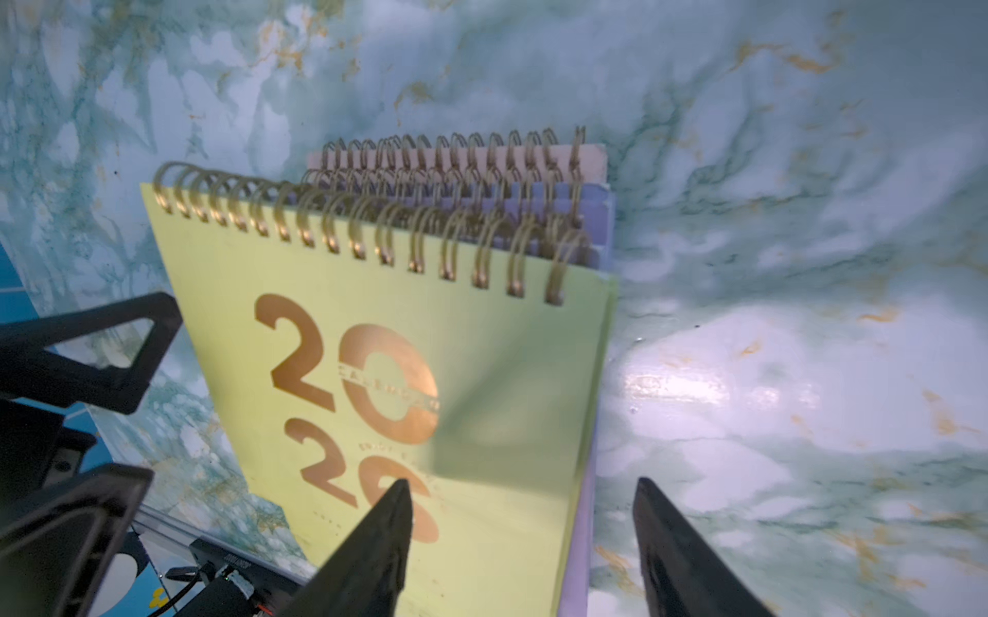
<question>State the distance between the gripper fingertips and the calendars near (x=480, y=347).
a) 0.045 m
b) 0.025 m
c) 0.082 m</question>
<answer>a) 0.045 m</answer>
